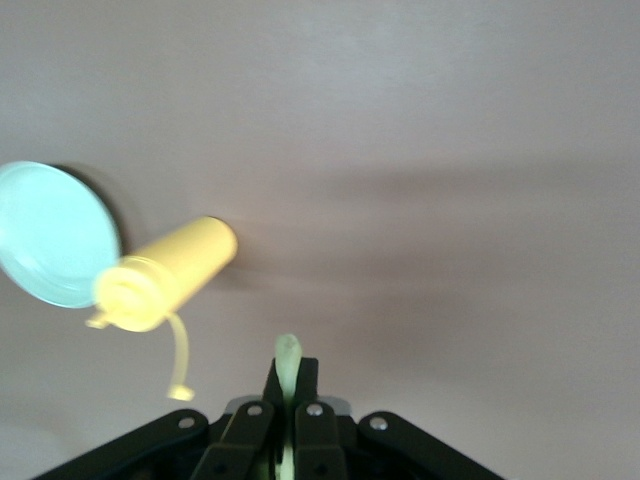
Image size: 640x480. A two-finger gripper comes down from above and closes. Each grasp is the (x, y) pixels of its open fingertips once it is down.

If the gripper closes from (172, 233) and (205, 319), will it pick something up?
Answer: No

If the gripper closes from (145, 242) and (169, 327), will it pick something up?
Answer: Yes

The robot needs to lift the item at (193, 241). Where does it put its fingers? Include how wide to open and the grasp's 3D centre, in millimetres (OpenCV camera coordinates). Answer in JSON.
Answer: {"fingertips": [[115, 255], [170, 322]], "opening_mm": 78, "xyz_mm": [-164, 44, 353]}

